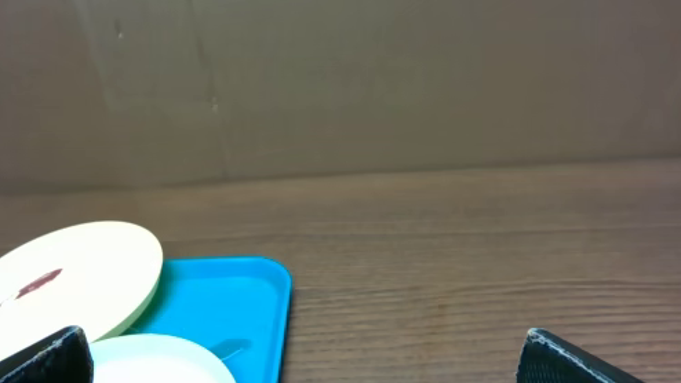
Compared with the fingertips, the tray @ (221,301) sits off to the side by 2.9 inches left.
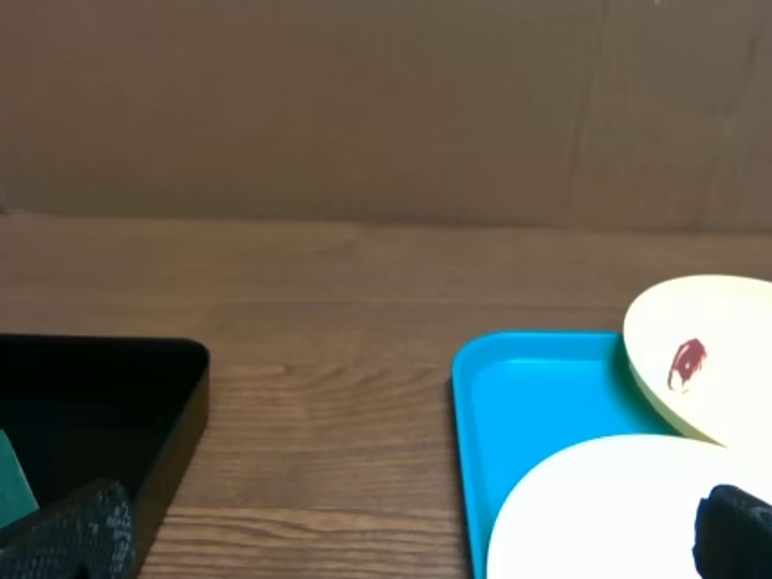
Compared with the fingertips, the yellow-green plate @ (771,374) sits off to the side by 9.3 inches right.
